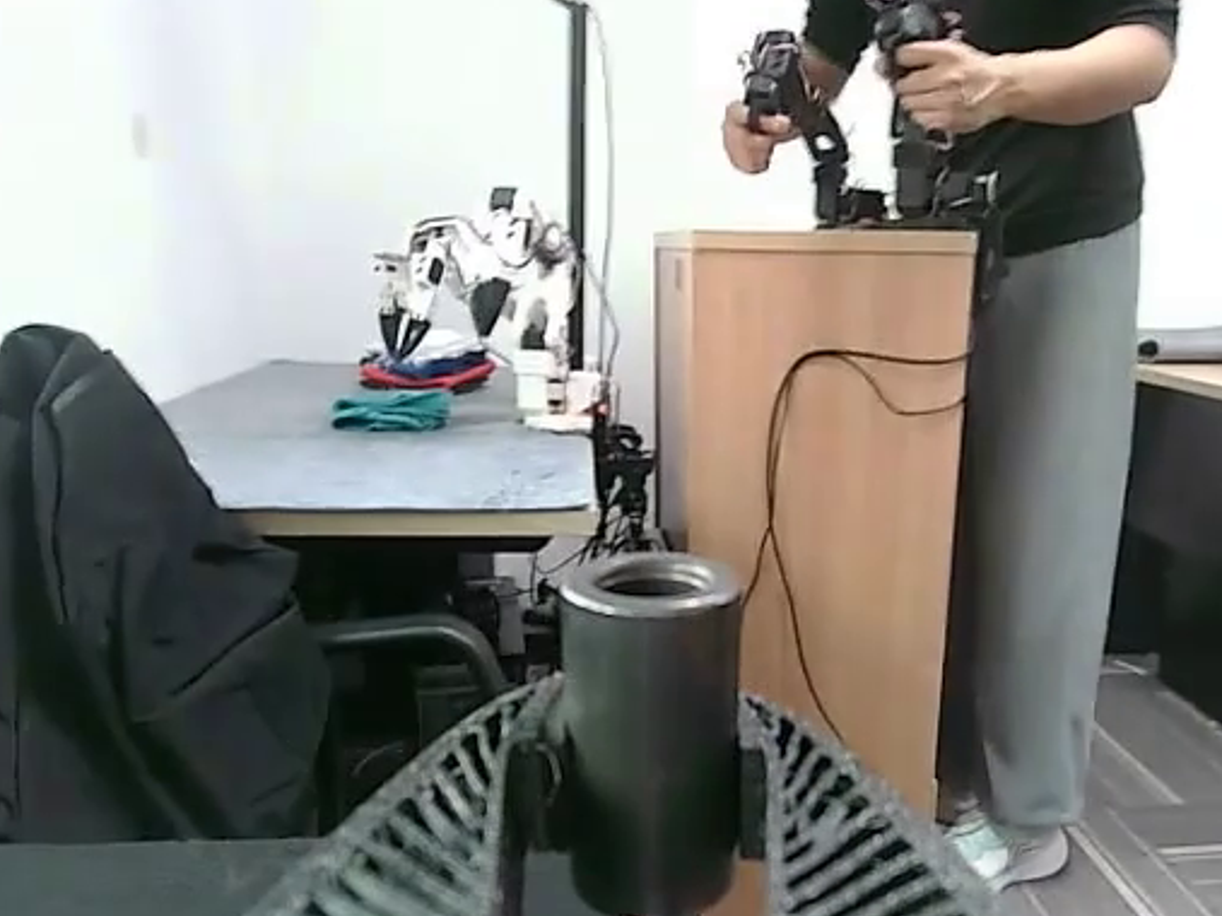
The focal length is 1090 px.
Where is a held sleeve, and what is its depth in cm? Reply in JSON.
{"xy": [649, 668], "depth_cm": 11.7}
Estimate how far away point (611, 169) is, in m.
1.648
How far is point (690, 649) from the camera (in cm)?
11.8
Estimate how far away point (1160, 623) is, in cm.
215.3
